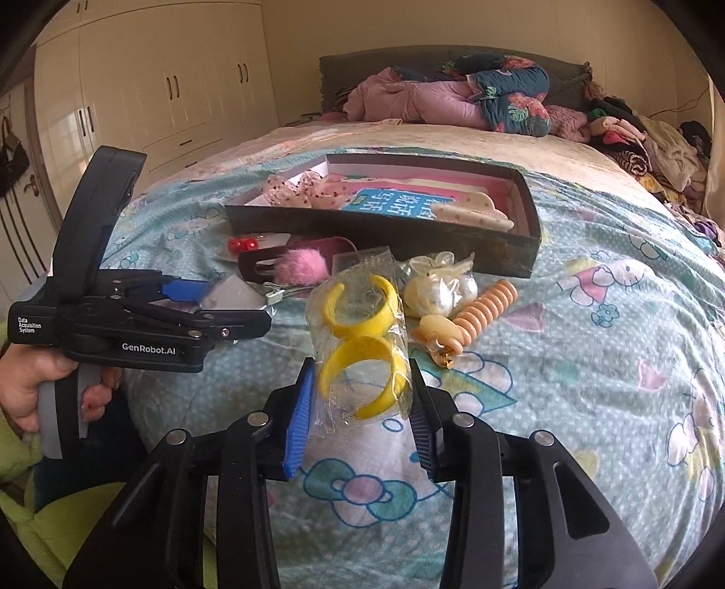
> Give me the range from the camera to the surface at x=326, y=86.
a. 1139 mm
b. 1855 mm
b.
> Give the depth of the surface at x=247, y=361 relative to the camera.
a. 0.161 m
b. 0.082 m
a.
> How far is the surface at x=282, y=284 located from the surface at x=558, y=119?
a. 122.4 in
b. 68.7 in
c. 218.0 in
b.
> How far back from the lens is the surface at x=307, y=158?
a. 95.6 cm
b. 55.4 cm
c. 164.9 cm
b.
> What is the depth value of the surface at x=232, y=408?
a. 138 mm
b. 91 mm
a.
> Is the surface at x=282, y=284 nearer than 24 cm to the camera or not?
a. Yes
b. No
a.
